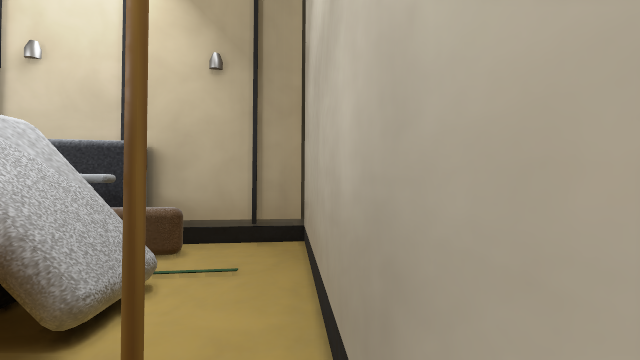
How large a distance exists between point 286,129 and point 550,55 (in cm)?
182.4

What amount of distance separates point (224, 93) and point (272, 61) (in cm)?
44.1

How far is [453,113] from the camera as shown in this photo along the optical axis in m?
0.17

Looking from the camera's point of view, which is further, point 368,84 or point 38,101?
point 38,101

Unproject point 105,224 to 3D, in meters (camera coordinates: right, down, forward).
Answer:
(-0.833, 0.173, 0.937)

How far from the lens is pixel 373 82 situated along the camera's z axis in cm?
33.3

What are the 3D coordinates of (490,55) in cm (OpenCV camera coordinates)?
(9.7, -7.1, 13.8)

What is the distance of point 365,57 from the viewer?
370 mm

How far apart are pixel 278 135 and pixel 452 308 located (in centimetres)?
178.8

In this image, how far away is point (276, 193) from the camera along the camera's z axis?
184.7cm

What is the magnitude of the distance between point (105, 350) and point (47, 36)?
7.225 ft

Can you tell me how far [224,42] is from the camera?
5.950 feet

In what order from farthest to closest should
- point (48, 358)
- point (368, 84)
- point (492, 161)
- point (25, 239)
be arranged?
point (25, 239), point (48, 358), point (368, 84), point (492, 161)

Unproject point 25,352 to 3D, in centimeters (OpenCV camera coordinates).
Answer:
(-78.6, 46.1, 64.4)

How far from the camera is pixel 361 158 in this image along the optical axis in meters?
0.39

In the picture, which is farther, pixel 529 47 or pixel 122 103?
pixel 122 103

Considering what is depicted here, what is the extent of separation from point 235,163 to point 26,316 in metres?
1.21

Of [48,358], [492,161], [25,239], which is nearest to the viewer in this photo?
[492,161]

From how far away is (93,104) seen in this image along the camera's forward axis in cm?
170.0

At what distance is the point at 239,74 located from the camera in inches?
71.82

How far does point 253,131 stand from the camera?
5.913ft

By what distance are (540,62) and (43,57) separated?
266.1 cm

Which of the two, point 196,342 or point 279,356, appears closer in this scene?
point 279,356
